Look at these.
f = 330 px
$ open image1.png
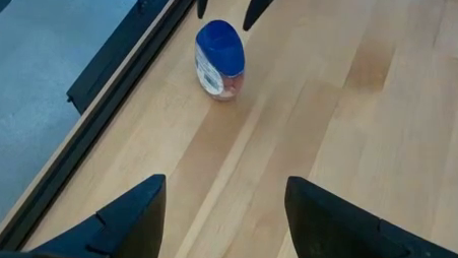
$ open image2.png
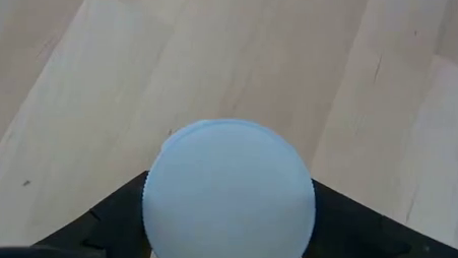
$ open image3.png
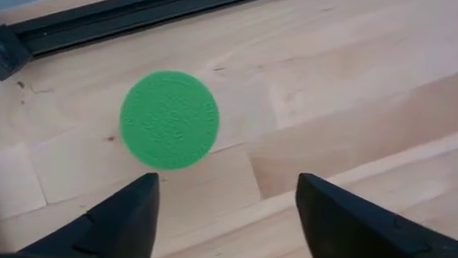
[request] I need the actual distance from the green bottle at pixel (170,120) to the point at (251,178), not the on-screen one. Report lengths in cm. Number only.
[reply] 11.9
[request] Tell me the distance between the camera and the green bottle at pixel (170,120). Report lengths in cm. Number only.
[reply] 14.4
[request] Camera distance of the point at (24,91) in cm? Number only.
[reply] 21.2
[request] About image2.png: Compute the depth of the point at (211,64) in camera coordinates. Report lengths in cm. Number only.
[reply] 18.3
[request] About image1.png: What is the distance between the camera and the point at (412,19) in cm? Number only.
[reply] 52.8
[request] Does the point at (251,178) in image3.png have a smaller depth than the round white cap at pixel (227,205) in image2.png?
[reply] No
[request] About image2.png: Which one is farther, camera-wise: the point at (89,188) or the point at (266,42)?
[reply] point at (266,42)
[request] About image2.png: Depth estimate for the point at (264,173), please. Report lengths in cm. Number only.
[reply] 9.5
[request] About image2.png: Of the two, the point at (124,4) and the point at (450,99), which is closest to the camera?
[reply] point at (124,4)
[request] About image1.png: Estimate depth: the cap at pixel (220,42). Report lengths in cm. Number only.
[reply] 36.6
